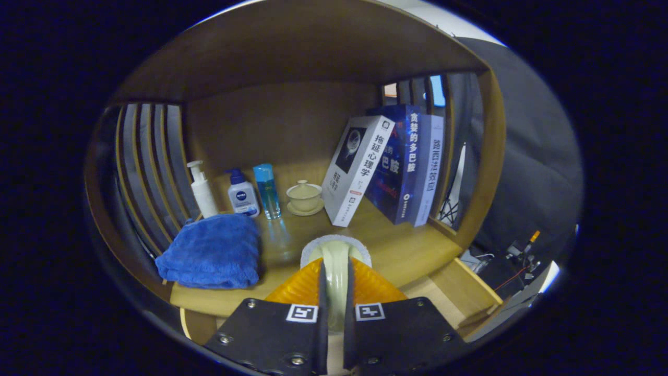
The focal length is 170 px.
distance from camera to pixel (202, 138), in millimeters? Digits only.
297
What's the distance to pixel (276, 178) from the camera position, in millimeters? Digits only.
414
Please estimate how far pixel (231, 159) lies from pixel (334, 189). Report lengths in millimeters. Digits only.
267
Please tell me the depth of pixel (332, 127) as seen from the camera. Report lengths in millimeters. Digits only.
405
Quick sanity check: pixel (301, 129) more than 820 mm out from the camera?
no
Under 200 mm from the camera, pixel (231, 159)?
no
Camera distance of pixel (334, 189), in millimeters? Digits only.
361
